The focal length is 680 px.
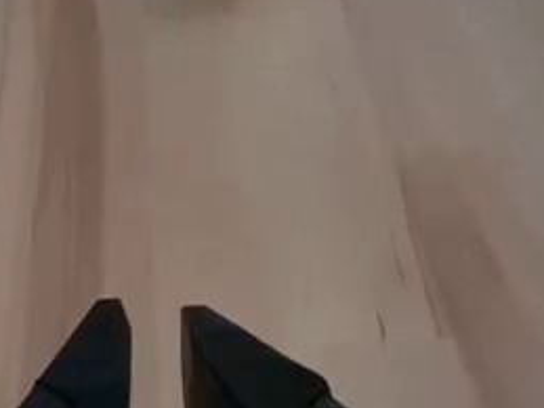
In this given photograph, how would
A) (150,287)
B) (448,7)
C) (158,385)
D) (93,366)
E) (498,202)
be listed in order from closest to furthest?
(93,366)
(158,385)
(150,287)
(498,202)
(448,7)

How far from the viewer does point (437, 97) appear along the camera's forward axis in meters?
0.289

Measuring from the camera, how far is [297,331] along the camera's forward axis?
0.225 m

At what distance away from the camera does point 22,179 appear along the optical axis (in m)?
0.266

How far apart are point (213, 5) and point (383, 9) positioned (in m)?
0.078

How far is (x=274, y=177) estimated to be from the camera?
0.265m

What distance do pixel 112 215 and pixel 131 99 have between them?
0.063 metres

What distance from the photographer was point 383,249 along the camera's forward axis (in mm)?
245

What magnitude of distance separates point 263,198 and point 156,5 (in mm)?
133

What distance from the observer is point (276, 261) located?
242 millimetres

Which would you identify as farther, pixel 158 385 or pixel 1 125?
pixel 1 125

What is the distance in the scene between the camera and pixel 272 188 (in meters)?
0.262

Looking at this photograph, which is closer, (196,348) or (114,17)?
(196,348)

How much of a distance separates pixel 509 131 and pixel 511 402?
0.108m

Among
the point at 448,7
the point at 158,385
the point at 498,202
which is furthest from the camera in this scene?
the point at 448,7

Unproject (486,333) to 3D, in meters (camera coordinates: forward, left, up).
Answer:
(0.225, -0.064, -0.040)

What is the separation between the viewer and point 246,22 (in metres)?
0.322

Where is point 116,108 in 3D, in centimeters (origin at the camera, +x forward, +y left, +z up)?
(29.0, 6.8, 4.2)

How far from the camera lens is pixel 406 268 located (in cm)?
24.0

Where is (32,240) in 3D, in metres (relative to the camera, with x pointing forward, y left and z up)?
(0.247, 0.091, -0.014)

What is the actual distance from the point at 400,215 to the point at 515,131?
59 millimetres

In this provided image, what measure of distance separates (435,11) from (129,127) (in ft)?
0.475
